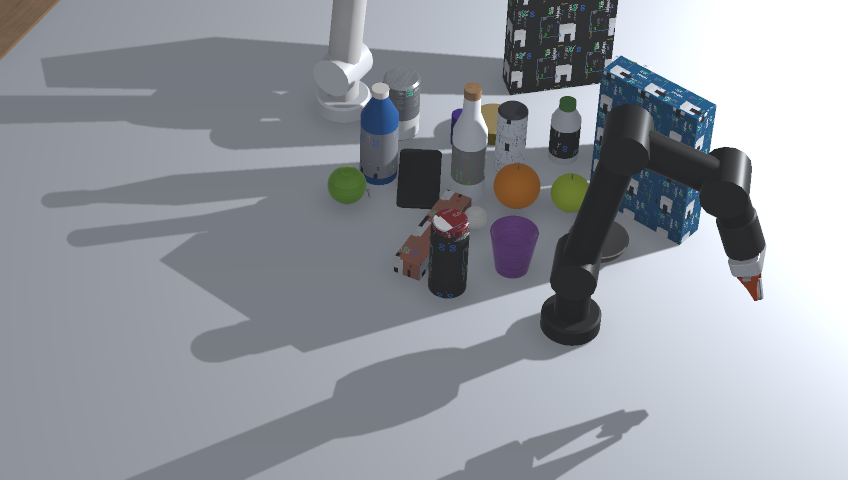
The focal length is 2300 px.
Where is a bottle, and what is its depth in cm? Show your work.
Position in the image: (379, 137)
Edge pixels: (360, 134), (397, 134)
Apparent size = 397 - 360 = 37 px
Actual size ~ 6.4 cm
Depth = focal length * actual size / apparent size = 2300 * 6.4 / 37 = 397.8 cm
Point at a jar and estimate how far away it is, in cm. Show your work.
Position in the image: (448, 253)
Edge pixels: (429, 252), (467, 254)
Apparent size = sqrt((467 - 429)**2 + (254 - 252)**2) = 38 px
Actual size ~ 6.2 cm
Depth = focal length * actual size / apparent size = 2300 * 6.2 / 38 = 375.3 cm
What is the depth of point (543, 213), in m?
3.988
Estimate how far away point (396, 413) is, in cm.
362.5
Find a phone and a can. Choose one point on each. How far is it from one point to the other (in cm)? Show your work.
Phone: at (419, 178), depth ~ 403.4 cm
Can: at (510, 134), depth ~ 399.1 cm
Difference in the image plane ~ 17.5 cm
Depth difference = 403.4 - 399.1 = 4.3 cm
Total distance = sqrt(difference in the image plane**2 + depth difference**2) = sqrt(17.5**2 + 4.3**2) = 18.0 cm
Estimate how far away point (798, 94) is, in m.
4.257
